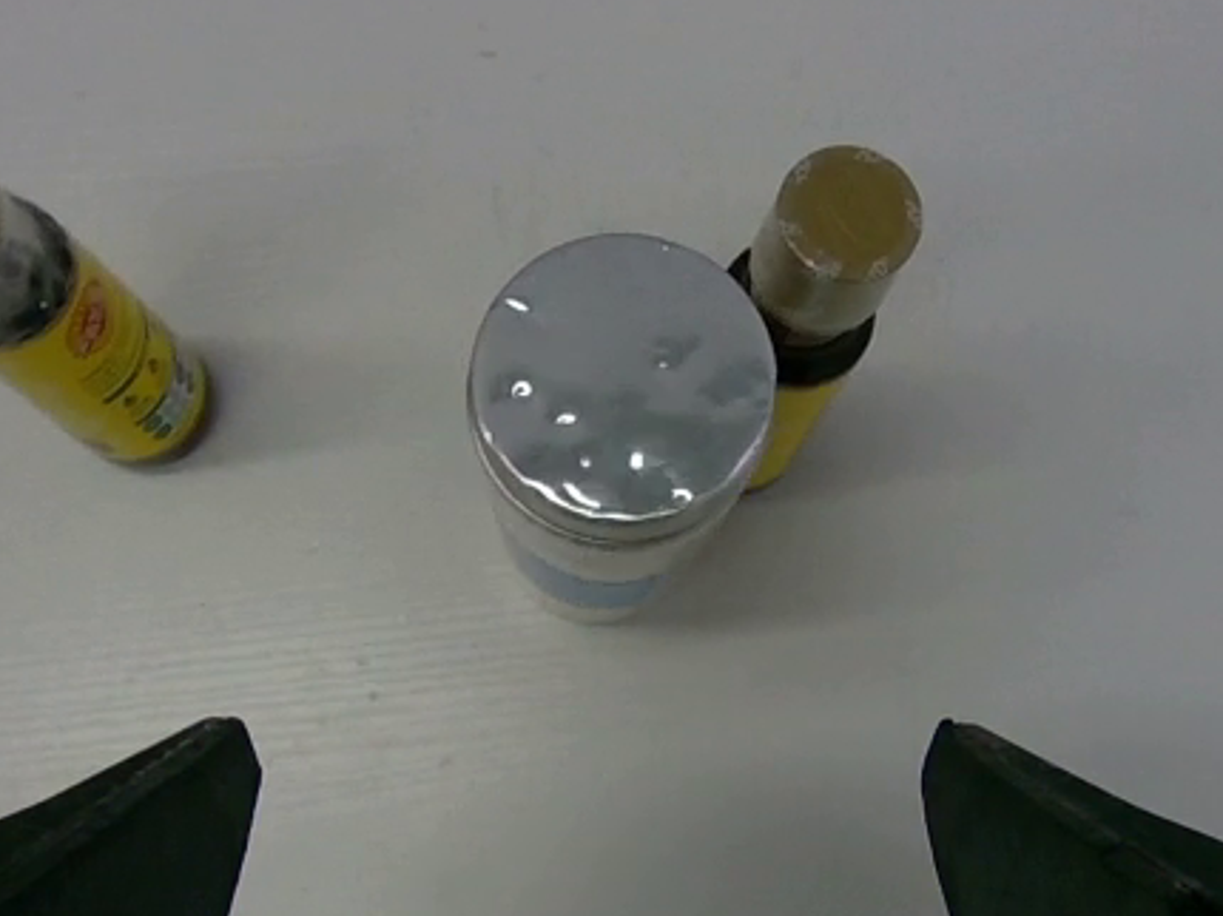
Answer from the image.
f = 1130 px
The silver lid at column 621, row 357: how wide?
55 millimeters

